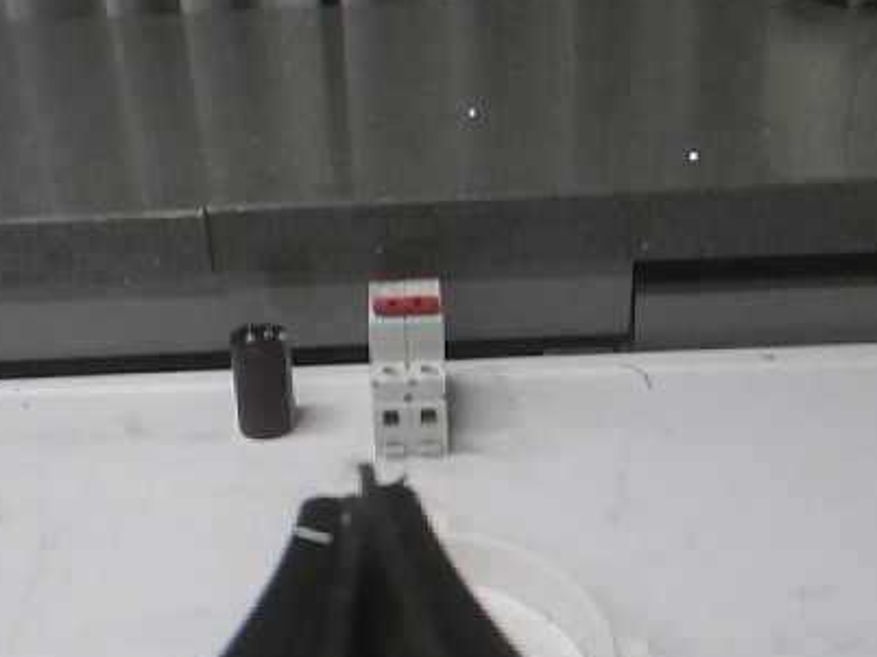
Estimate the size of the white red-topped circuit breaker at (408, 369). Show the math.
True span ≈ 8.4 cm
Endpoints: (404, 281), (413, 455)
Span in pixels = √((413 − 404)² + (455 − 281)²) = 174 px
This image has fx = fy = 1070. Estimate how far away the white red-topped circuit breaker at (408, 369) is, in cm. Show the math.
Depth = focal length × true span ÷ span in pixels = 1070 × 8.4 ÷ 174 = 51.7 cm
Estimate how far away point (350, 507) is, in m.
0.112
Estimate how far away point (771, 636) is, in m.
0.393
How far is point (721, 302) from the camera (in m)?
0.585
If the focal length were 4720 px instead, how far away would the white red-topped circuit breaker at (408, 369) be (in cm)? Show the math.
Depth = focal length × true span ÷ span in pixels = 4720 × 8.4 ÷ 174 = 227.9 cm
